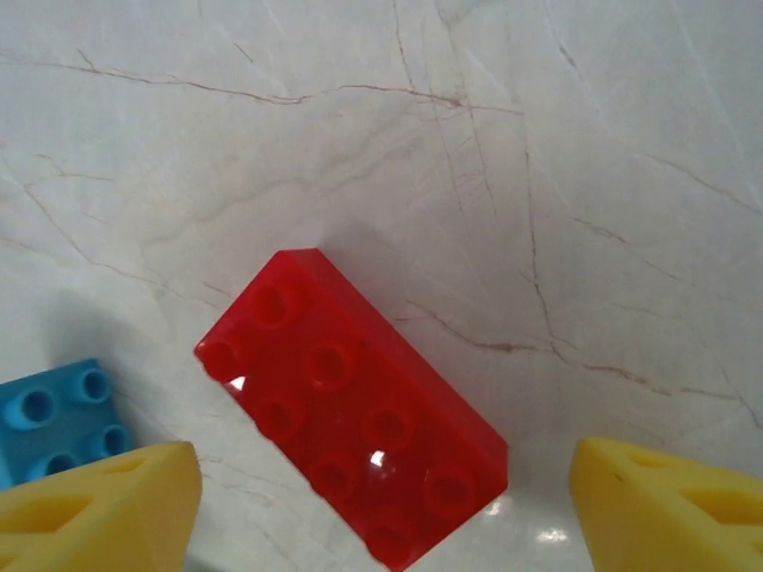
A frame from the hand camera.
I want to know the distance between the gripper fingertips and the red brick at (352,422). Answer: 0.012 meters
